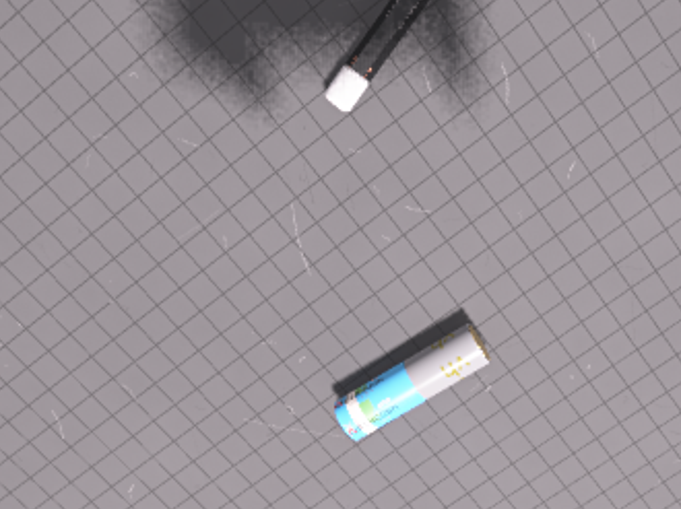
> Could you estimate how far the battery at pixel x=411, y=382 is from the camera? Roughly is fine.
31 centimeters
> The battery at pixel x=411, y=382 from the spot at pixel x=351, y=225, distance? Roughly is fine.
7 centimeters
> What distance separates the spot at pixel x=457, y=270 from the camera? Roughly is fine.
32 centimeters
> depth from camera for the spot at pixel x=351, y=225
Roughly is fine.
32 centimeters
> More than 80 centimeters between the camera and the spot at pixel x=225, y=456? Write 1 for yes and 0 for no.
0
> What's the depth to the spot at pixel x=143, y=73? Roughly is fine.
31 centimeters
